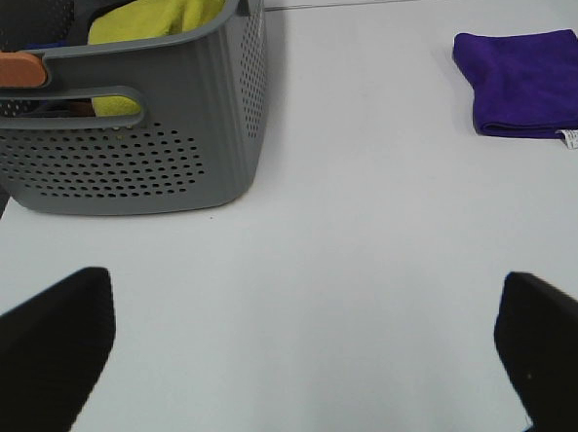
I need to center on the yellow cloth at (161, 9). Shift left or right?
left

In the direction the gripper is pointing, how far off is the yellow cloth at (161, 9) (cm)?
34.8 cm

